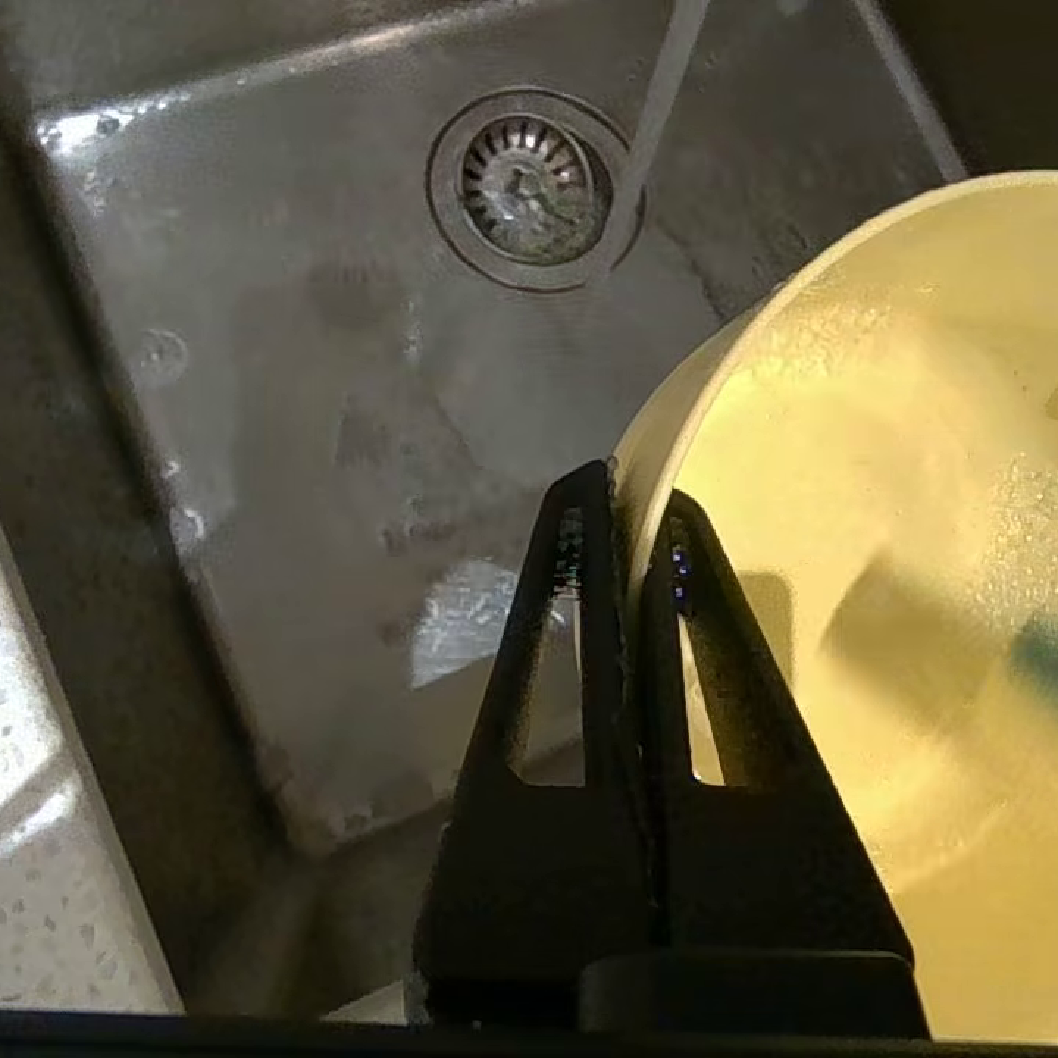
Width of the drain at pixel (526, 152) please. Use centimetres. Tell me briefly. The drain at pixel (526, 152) is approximately 10.4 centimetres in width.
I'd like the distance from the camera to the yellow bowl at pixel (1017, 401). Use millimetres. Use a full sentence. The camera sees the yellow bowl at pixel (1017, 401) at a depth of 168 millimetres.
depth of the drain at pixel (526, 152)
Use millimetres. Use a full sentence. Measured from the camera, the drain at pixel (526, 152) is 513 millimetres away.
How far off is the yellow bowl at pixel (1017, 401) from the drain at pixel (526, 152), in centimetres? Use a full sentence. Measured in 3D, the distance from the drain at pixel (526, 152) to the yellow bowl at pixel (1017, 401) is 40.4 centimetres.
